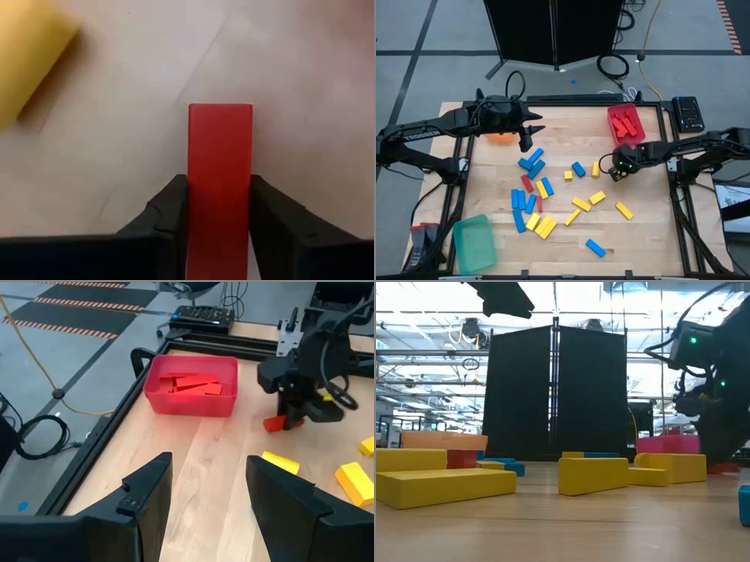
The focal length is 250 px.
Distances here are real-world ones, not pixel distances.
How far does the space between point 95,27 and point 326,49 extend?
105 millimetres

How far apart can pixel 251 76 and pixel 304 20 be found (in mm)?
32

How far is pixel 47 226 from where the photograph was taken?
13.7 centimetres

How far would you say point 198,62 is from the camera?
0.375 ft

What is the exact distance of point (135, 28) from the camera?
118 mm

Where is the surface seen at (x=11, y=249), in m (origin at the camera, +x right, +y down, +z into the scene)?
(-0.024, 0.015, 0.035)

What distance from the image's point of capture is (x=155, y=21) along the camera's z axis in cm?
11.6

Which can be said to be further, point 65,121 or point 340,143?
point 65,121

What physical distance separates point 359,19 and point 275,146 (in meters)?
0.06

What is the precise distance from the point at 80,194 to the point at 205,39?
98 mm

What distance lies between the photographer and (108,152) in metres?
0.13

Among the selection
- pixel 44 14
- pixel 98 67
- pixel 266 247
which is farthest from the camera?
pixel 98 67

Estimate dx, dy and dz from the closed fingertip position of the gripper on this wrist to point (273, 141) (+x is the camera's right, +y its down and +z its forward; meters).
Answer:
(0.024, -0.018, 0.003)

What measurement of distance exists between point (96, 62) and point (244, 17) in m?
0.07

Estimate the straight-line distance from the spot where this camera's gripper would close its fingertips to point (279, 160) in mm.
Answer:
28

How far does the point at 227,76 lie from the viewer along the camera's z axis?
11.2cm

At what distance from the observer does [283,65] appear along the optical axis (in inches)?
4.23

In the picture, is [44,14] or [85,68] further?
[85,68]

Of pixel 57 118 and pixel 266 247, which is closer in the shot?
pixel 266 247

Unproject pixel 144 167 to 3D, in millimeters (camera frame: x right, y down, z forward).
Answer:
(-21, 13, 124)

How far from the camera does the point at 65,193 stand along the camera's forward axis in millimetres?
133

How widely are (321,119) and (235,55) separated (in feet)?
0.15

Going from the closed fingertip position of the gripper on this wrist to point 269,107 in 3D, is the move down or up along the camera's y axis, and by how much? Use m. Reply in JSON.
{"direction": "up", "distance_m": 0.033}

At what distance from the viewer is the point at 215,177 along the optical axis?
0.10 m

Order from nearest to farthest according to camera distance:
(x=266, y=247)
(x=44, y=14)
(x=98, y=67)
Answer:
(x=266, y=247), (x=44, y=14), (x=98, y=67)

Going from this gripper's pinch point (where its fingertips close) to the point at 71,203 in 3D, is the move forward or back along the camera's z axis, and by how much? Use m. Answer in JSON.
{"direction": "forward", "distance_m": 0.025}

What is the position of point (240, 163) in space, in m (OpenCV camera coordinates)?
(0.020, 0.009, 0.094)
